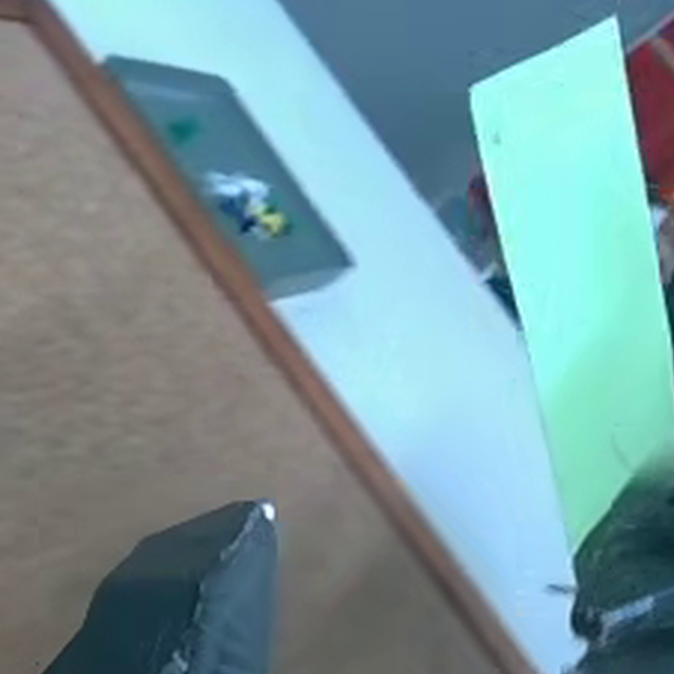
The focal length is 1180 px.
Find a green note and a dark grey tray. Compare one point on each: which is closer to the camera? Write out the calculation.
Green note: pixel (556, 129), depth ≈ 15.0 cm
Dark grey tray: pixel (198, 114), depth ≈ 42.9 cm
Depths: 15.0 < 42.9
Closer: green note
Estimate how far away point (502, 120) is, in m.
0.140
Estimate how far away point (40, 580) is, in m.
0.208
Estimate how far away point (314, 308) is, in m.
0.433
